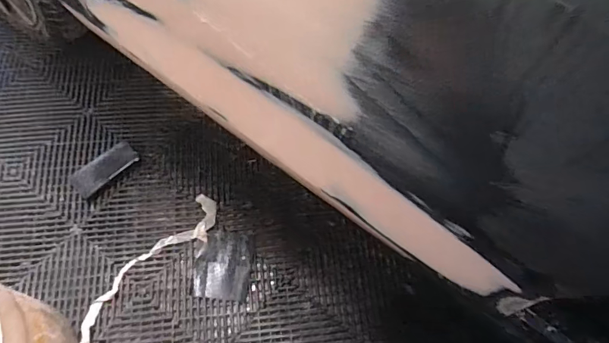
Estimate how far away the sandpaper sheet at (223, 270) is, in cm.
91.1
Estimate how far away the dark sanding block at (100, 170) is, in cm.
98.4
